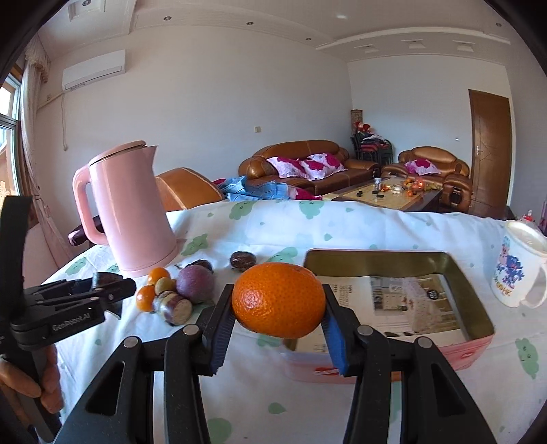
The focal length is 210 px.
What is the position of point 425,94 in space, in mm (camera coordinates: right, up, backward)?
(2801, 2650, -2502)

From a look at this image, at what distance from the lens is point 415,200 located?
1457mm

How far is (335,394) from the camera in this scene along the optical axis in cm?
13.3

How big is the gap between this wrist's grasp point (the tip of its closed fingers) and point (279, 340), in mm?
97

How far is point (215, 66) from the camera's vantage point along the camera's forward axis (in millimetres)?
2015

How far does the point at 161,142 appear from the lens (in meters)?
2.001

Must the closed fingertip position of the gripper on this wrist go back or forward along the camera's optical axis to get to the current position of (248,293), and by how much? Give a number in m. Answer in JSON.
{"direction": "back", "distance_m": 0.036}

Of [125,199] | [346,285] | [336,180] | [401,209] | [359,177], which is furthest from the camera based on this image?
[359,177]

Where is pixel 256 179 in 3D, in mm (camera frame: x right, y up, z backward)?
(-236, 671, -2457)

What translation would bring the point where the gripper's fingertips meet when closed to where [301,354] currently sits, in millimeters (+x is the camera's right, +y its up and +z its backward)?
(17, -48, -2)

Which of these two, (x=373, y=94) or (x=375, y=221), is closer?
(x=375, y=221)

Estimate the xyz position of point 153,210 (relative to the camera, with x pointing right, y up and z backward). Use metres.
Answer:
(-0.217, 0.045, -0.326)

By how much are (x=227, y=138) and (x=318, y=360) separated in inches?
110.27

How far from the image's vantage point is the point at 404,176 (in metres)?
2.686

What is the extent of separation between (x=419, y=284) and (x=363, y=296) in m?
0.087

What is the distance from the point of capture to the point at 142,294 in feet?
0.757

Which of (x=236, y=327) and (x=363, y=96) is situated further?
(x=363, y=96)

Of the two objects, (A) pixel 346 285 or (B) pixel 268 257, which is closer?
(A) pixel 346 285

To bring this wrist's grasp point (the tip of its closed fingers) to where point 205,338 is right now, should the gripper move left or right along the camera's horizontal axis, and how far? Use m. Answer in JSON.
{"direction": "left", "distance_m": 0.028}

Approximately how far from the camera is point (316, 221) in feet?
1.129

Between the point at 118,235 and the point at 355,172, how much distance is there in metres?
3.064

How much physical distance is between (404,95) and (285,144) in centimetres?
275.9

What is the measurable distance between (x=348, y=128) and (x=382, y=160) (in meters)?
1.049

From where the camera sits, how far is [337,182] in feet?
8.251

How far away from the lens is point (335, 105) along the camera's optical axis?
3470mm

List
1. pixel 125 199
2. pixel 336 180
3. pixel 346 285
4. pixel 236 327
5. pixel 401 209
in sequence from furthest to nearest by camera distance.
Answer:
1. pixel 336 180
2. pixel 401 209
3. pixel 125 199
4. pixel 346 285
5. pixel 236 327

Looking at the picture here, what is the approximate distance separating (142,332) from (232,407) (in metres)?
0.155
